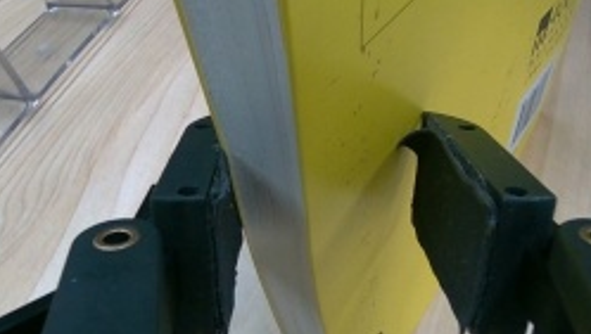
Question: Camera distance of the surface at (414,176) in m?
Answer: roughly 0.107 metres

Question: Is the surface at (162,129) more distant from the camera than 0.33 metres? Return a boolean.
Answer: false

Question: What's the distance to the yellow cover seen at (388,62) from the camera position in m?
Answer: roughly 0.080 metres

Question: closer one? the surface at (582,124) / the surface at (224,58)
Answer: the surface at (224,58)

